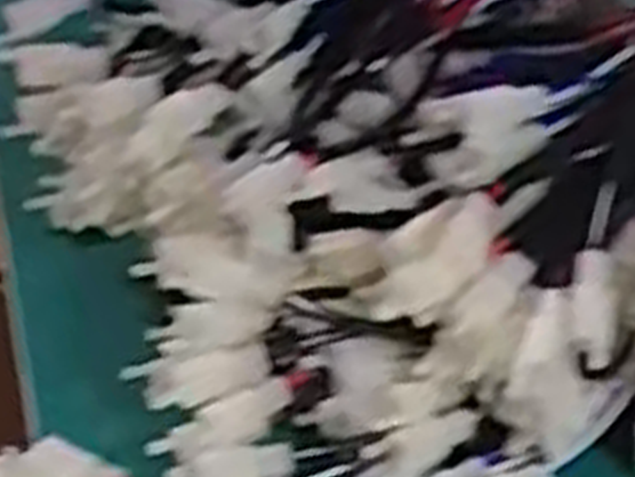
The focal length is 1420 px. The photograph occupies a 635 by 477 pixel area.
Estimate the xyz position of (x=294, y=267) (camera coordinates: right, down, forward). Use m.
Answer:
(-0.008, 0.010, 0.479)

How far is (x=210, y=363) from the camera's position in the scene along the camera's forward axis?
45.1 cm

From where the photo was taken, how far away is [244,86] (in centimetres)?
49.5

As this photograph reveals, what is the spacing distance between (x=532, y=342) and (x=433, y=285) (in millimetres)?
35

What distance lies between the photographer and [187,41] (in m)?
0.517

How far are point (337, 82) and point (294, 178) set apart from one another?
0.206 ft

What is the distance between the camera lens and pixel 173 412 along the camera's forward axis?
17.99 inches

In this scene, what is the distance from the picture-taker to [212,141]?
1.631ft

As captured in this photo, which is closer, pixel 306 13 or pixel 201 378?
pixel 201 378

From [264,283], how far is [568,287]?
96mm

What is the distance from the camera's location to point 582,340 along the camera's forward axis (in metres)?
0.428

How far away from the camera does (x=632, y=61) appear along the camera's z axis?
1.613 feet

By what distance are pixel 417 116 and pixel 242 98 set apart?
6.2 cm

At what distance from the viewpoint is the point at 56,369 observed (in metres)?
0.528

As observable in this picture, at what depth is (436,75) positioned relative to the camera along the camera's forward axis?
1.745 feet

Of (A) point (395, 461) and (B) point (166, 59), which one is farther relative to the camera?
(B) point (166, 59)

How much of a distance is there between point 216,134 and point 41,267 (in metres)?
0.107

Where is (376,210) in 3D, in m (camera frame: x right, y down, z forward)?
(0.021, -0.010, 0.494)

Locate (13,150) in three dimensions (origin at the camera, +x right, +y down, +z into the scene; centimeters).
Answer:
(-11.5, -3.3, 54.7)

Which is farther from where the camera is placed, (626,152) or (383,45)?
(383,45)

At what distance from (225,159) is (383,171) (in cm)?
5.6
